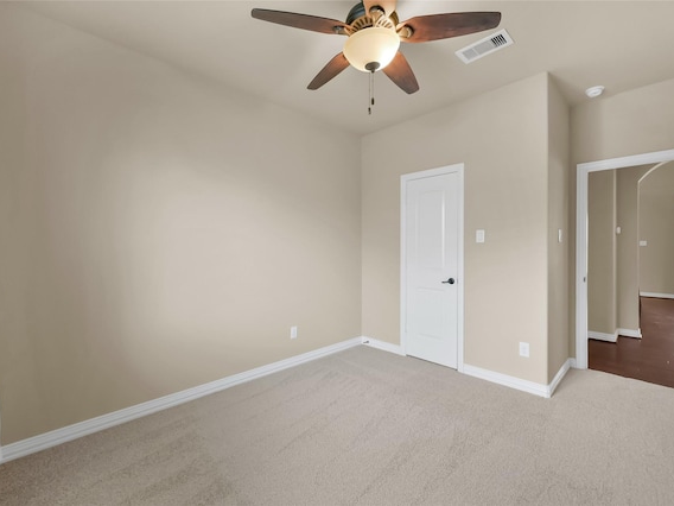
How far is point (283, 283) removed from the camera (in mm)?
3364

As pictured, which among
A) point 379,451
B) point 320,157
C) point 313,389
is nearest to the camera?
point 379,451

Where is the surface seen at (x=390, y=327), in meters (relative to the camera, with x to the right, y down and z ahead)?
(0.66, 0.89, 3.90)

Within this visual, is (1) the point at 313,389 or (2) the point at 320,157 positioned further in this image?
(2) the point at 320,157

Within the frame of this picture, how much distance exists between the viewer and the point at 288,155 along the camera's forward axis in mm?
3410

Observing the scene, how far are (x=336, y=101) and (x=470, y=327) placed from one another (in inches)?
102

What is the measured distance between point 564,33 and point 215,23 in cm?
231

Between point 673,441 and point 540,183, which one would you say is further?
point 540,183

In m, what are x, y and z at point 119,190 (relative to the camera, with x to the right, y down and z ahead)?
(-1.56, -0.45, 2.40)

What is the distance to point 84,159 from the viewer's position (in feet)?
7.43

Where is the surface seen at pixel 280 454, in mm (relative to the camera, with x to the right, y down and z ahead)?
(-340, 1232, 2005)

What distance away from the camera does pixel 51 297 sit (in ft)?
7.06

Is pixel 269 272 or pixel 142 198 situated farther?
pixel 269 272

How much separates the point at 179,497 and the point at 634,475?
2433 mm

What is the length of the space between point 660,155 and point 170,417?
4.52m

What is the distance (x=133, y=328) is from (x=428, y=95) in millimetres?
3199

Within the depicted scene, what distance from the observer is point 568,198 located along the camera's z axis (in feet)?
10.5

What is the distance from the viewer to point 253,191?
314 cm

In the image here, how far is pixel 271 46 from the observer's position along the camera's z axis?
235 centimetres

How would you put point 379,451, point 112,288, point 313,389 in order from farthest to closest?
point 313,389 → point 112,288 → point 379,451

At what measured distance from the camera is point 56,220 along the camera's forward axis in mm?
2166

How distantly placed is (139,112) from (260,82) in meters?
0.99

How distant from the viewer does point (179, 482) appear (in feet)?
5.88
